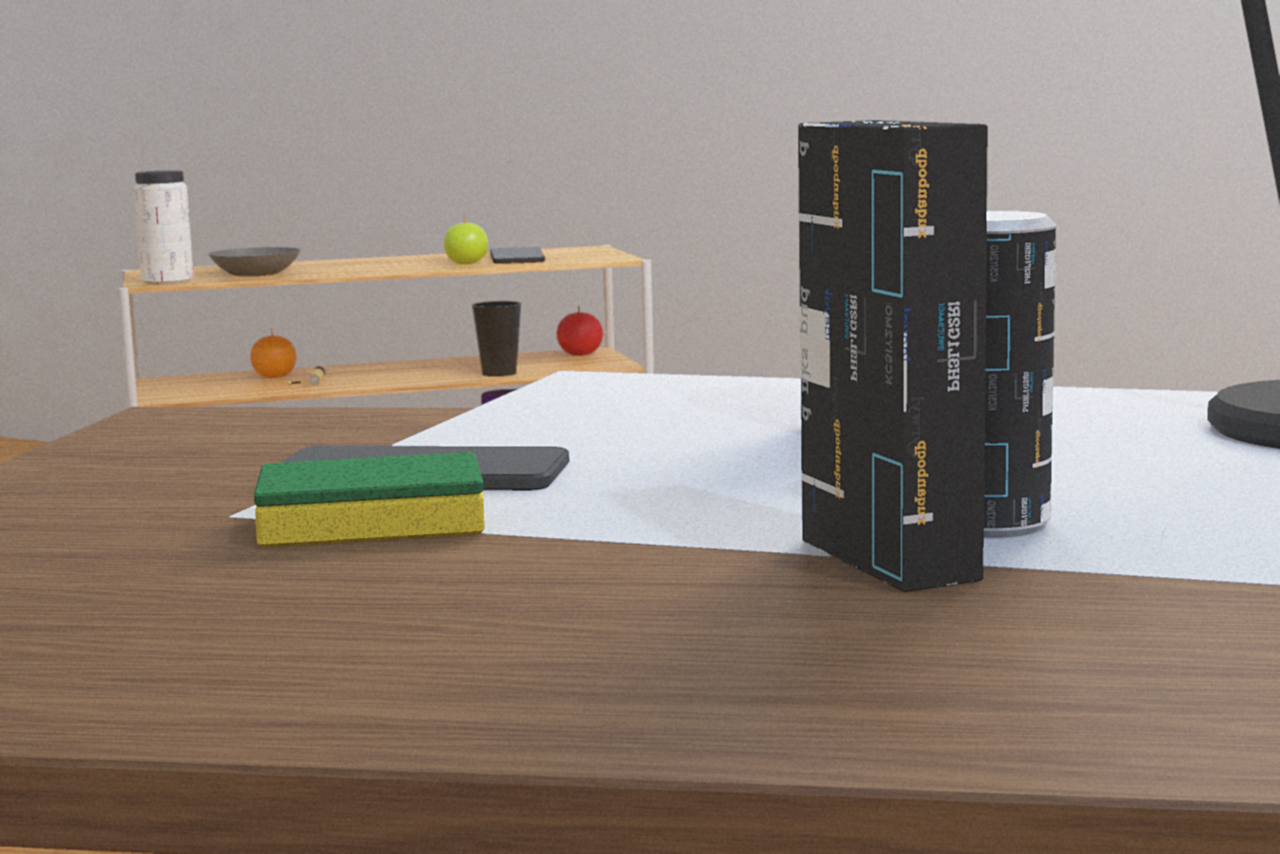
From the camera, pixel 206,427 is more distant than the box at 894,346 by 38.2 cm.
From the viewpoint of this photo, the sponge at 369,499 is 79.3 cm away.
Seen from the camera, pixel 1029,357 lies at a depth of 75.9 cm.
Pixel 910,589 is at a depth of 69.9 cm.
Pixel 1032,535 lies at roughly 77.7 cm from the camera.
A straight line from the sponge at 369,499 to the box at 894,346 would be 24.6 cm long.
